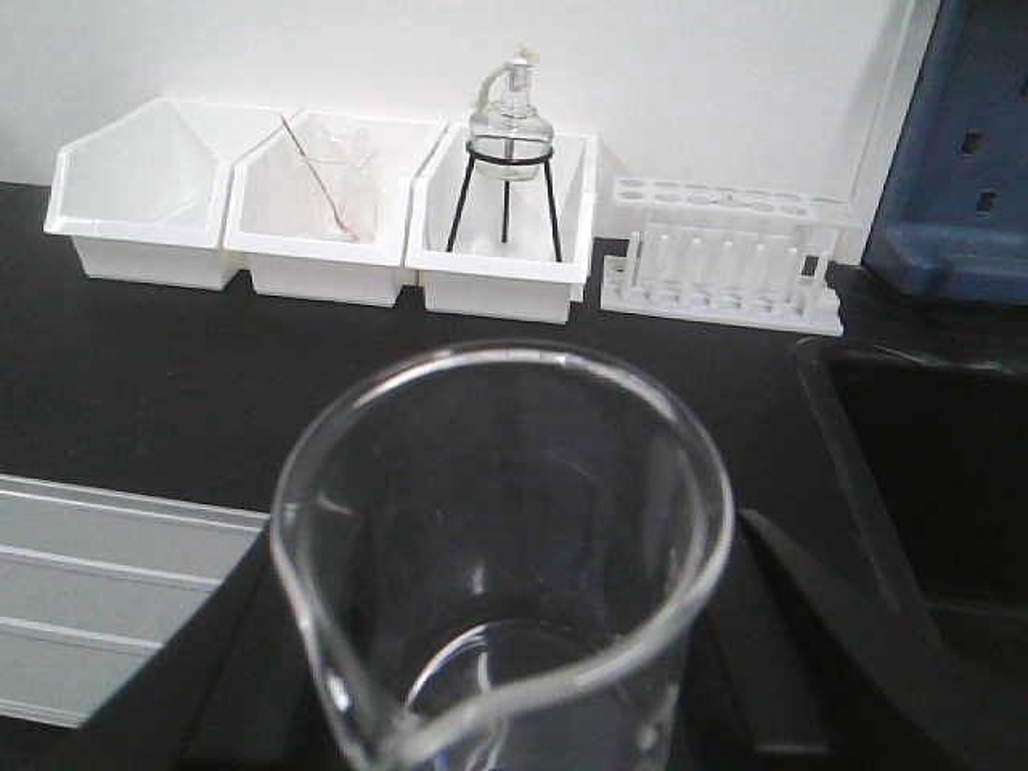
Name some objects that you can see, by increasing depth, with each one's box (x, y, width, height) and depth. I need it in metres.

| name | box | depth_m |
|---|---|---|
| white plastic bin | [406, 127, 192, 196] | 0.679 |
| black sink | [797, 341, 231, 350] | 0.731 |
| white test tube rack | [601, 178, 258, 158] | 0.736 |
| white plastic bin | [225, 111, 222, 196] | 0.760 |
| white plastic bin | [43, 98, 251, 191] | 0.812 |
| clear plastic beaker | [307, 124, 70, 120] | 0.815 |

